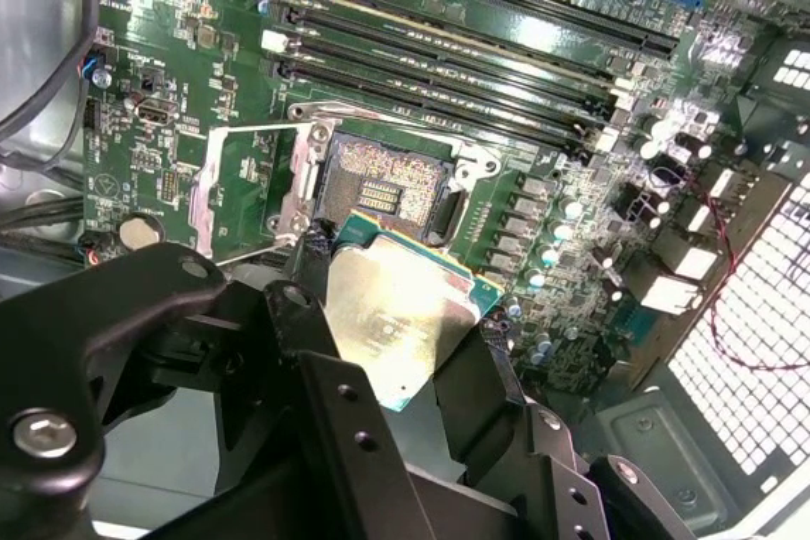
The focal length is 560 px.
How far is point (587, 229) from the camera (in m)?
0.285
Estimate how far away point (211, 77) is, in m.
0.247
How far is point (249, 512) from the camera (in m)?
0.071
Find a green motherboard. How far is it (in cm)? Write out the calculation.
Pixel: (522, 135)
Edges: (85, 197), (687, 197)
Apparent size = 687 - 85 = 602 px
True size ≈ 29.7 cm
Distance from the camera = focal length × true size / apparent size = 560 × 29.7 / 602 = 27.6 cm
